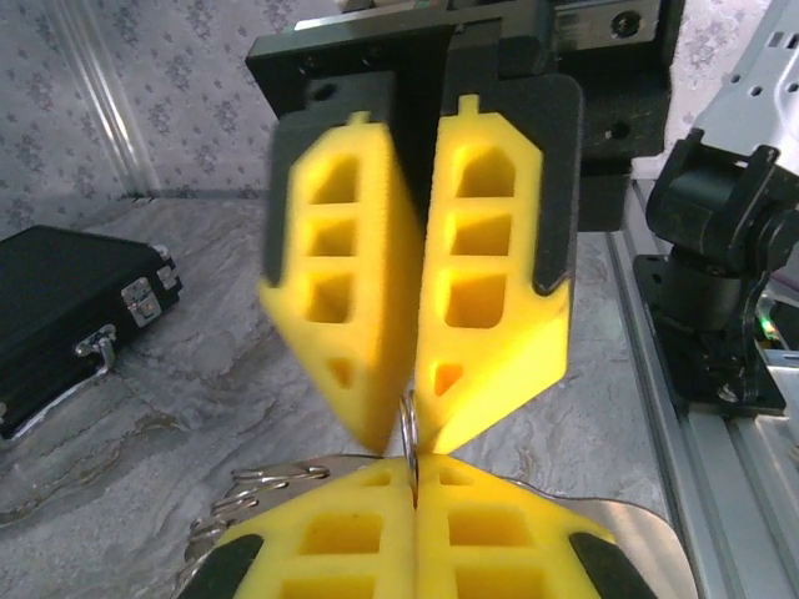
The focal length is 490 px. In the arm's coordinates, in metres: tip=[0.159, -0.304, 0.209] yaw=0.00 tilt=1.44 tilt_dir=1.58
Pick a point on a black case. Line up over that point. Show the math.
Black case: at (70, 283)
Where the gripper would land: (412, 484)
Error right in the image ≈ -0.305 m
Error up in the image ≈ 0.295 m
Image right, in the arm's axes = (cos(yaw), sin(yaw)) = (cos(0.00), sin(0.00)) = (1.000, 0.000)
Image up, in the arm's axes = (-sin(yaw), cos(yaw)) = (0.000, 1.000)
Move = error right * image right + error up * image up = -0.305 * (1.000, 0.000) + 0.295 * (0.000, 1.000) = (-0.305, 0.295) m
Goal = tip + move = (0.159, -0.304) + (-0.305, 0.295) = (-0.146, -0.009) m
Distance to move = sqrt((-0.305)^2 + 0.295^2) = 0.424 m
Lined up already (within 0.02 m)? 0.424 >= 0.02, so no
